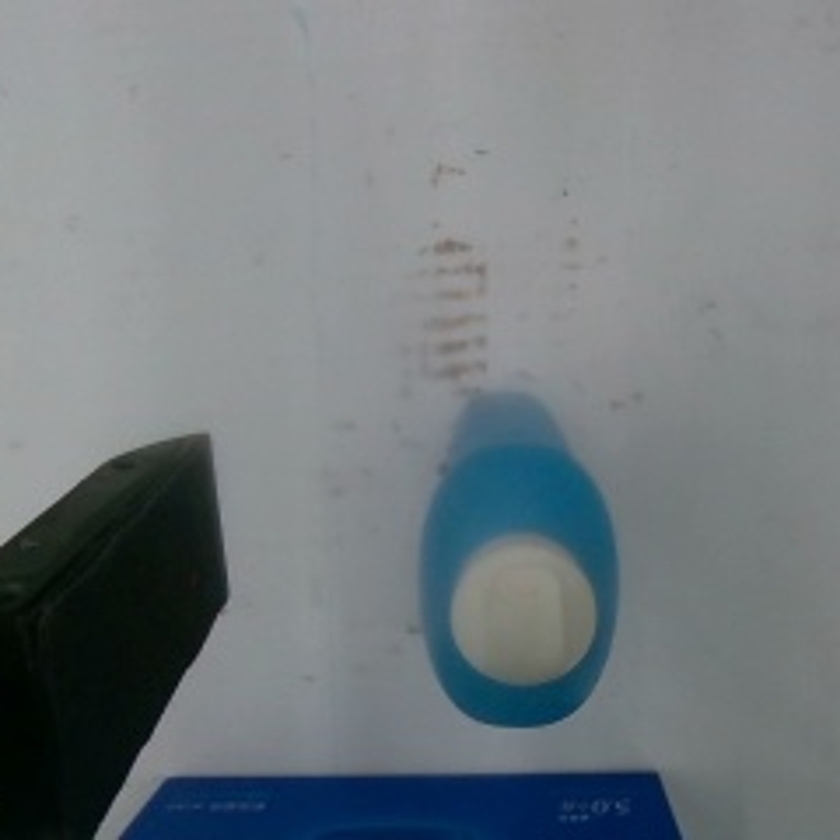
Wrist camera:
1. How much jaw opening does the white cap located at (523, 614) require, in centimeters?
3.2
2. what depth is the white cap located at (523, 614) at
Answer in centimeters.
16.8
